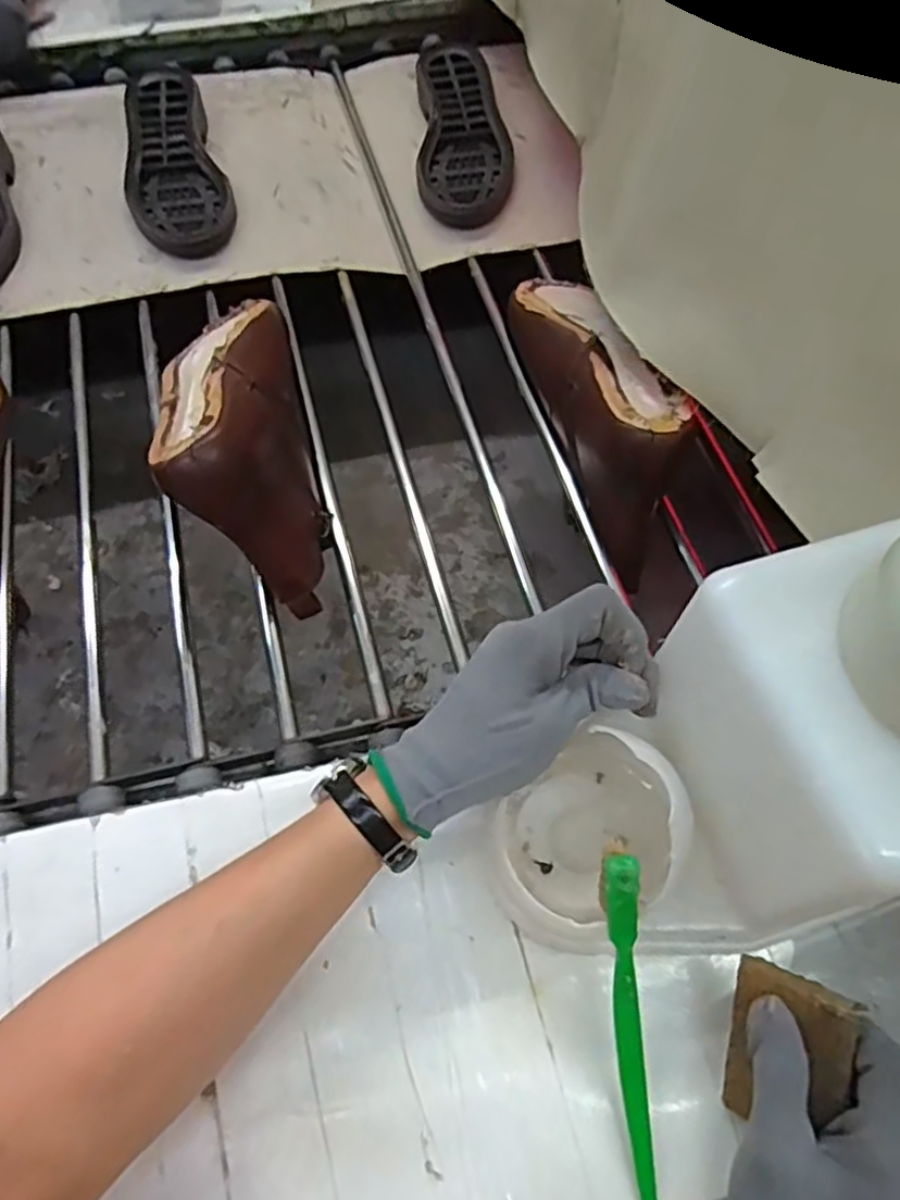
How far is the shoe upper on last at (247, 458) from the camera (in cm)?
51.8
